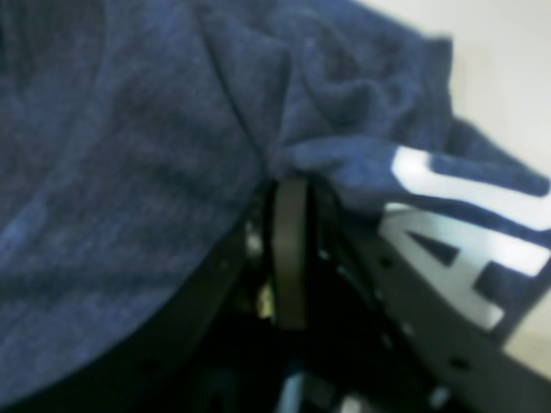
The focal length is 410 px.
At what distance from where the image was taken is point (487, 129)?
0.332ft

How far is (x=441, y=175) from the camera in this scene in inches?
3.92

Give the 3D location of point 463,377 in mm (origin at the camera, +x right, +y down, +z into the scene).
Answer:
(26, 24, 53)

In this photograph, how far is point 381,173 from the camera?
4.09 inches

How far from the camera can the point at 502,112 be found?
0.102m

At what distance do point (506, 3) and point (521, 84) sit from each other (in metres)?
0.023

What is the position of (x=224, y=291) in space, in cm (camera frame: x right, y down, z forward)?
(-0.9, 1.6, 7.6)

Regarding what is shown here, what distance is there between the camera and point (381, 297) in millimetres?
71

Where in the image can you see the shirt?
[74,174]

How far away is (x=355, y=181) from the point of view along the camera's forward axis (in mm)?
106

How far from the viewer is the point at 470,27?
0.355 feet

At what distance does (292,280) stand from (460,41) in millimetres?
81

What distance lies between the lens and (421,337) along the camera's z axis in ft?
0.200

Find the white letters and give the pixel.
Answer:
(473, 232)
